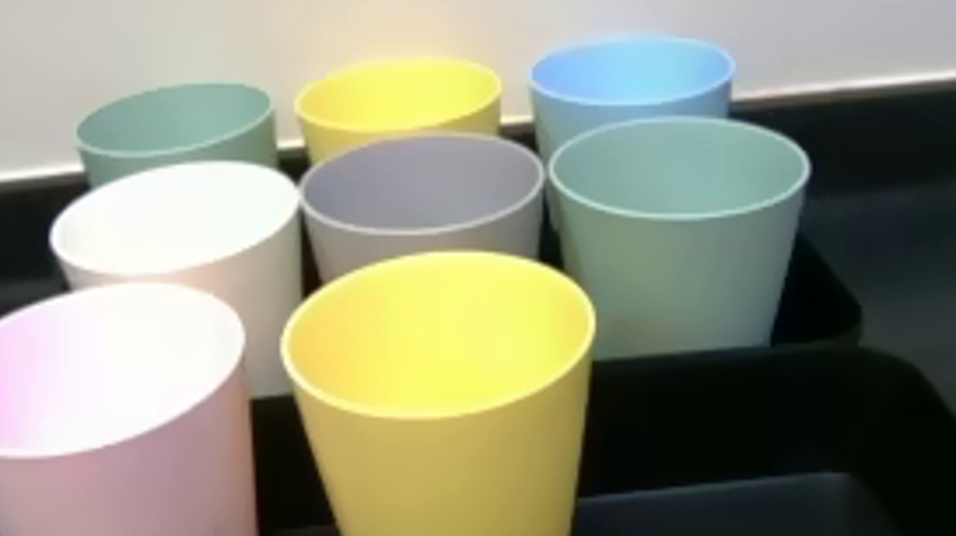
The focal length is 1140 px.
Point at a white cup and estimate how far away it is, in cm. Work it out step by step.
Location: (194, 222)
Edges: (68, 278), (299, 278)
Size in pixels = 299 − 68 = 231 px
Physical size ≈ 6.6 cm
Distance = focal length × physical size / size in pixels = 1140 × 6.6 / 231 = 32.6 cm
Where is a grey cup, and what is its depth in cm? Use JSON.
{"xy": [432, 194], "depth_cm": 37.8}
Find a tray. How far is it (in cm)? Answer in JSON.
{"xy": [793, 492], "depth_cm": 33.7}
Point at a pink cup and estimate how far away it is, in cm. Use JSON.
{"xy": [82, 404], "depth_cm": 29.9}
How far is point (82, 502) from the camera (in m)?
0.25
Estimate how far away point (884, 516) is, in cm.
32.3
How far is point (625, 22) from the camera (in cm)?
46.7
